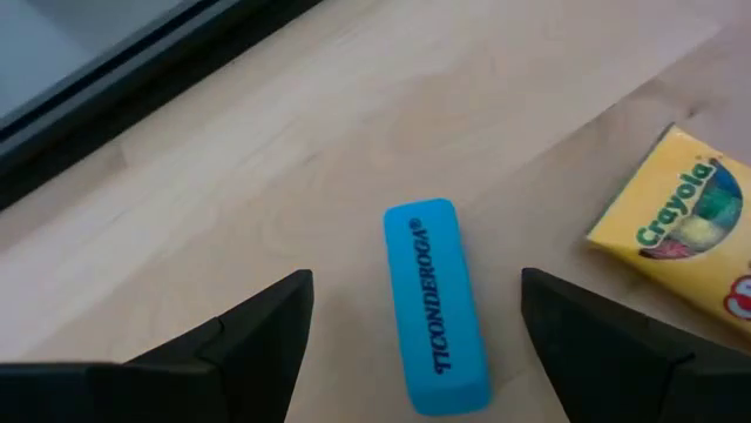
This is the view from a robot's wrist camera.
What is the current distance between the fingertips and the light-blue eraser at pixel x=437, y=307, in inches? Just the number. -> 0.7
